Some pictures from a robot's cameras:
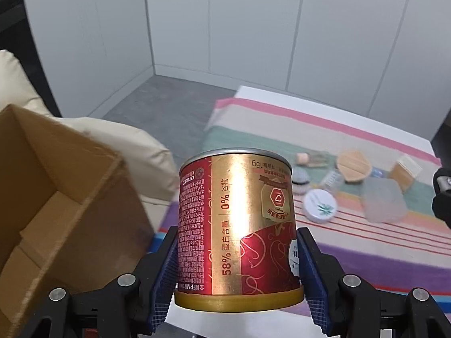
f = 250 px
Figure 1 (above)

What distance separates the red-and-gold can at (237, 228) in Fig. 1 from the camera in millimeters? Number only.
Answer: 85
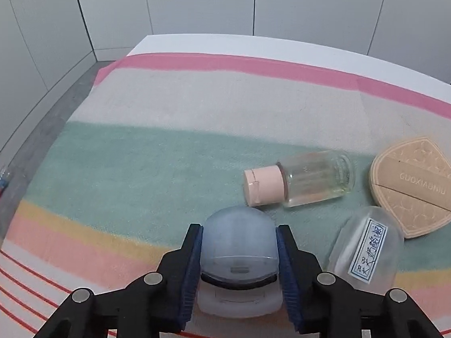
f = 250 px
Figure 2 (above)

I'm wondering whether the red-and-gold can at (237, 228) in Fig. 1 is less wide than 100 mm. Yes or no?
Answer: Yes
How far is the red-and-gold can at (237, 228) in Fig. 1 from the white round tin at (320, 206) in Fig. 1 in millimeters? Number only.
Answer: 304
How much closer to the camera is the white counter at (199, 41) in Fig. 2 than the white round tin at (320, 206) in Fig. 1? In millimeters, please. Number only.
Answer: 102
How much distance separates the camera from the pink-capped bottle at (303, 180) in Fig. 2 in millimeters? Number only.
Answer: 128
